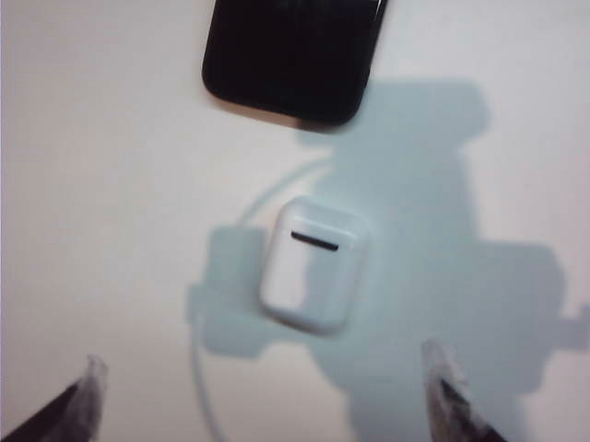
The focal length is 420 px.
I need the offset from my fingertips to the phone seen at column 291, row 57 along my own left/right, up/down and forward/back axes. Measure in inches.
0.1 to the right, 1.7 up and 5.6 forward
